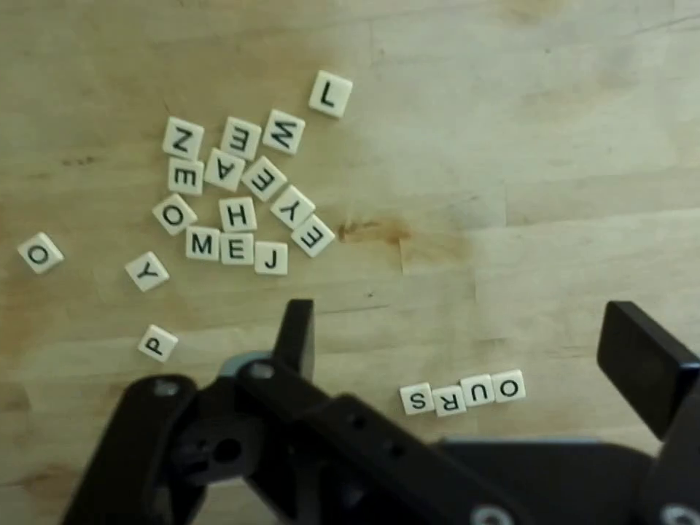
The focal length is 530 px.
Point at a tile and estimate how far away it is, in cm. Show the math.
Position in the image: (41, 254)
Edges: (30, 238), (51, 268)
Apparent size = sqrt((51 - 30)**2 + (268 - 238)**2) = 37 px
True size ~ 2.0 cm
Distance = focal length * true size / apparent size = 530 * 2.0 / 37 = 28.6 cm
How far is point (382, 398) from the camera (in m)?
0.338
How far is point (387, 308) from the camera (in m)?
0.318
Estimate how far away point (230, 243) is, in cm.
30.3
